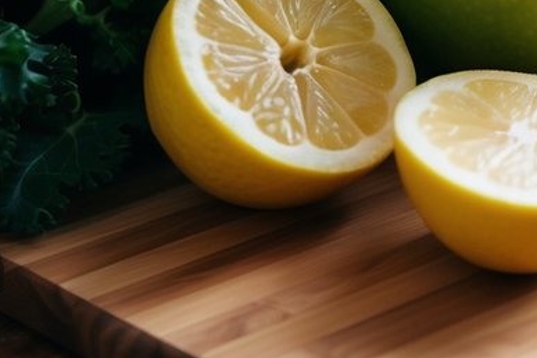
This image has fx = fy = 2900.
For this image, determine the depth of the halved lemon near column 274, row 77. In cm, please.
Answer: The depth is 72.0 cm.
